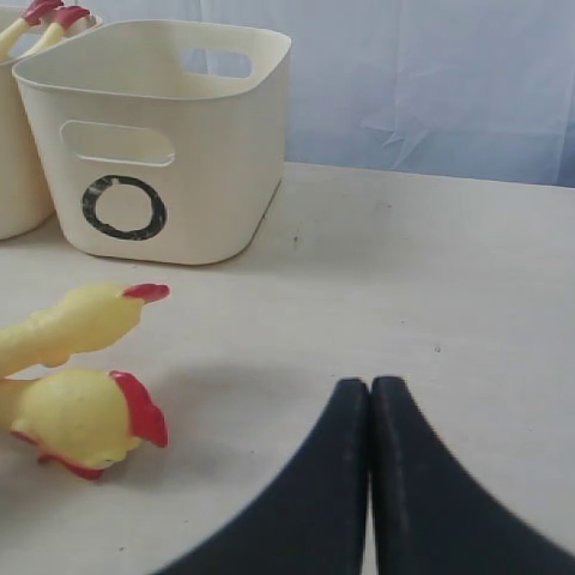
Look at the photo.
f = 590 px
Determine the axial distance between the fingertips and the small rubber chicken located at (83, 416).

15.0 centimetres

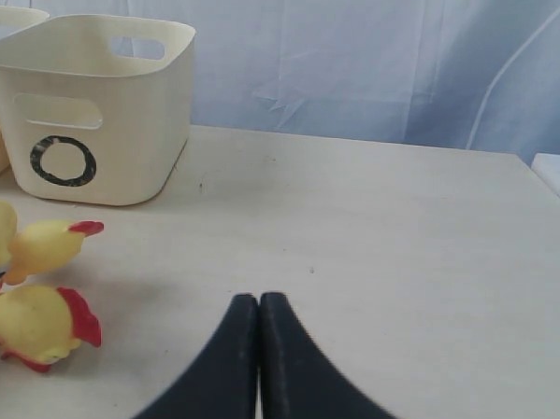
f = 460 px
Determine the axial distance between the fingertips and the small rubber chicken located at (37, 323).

15.0 centimetres

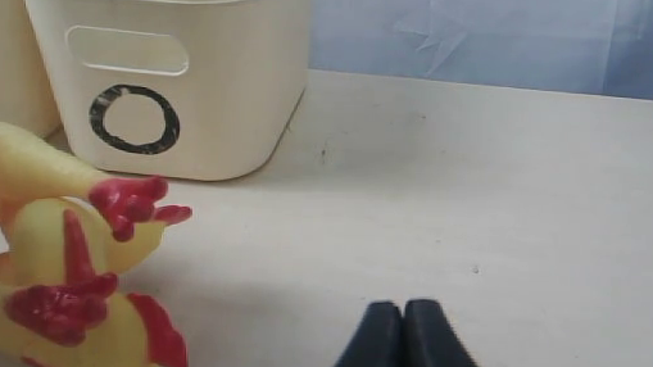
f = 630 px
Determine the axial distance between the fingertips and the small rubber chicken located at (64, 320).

11.1 centimetres

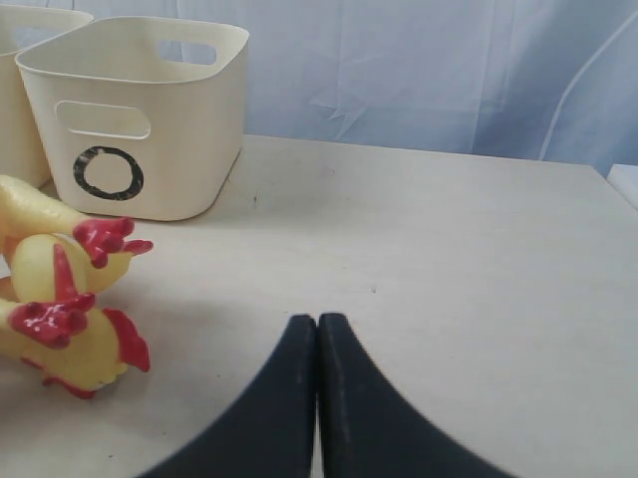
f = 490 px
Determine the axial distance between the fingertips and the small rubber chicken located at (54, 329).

10.3 centimetres

